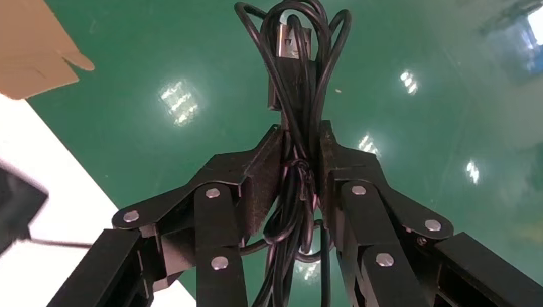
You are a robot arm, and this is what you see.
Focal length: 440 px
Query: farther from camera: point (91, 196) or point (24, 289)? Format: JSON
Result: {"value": "point (91, 196)"}
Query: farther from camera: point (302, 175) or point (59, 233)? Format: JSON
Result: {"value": "point (59, 233)"}
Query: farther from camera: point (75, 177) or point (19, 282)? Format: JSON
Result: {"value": "point (75, 177)"}
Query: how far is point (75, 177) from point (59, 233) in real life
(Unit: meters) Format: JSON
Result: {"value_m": 0.059}
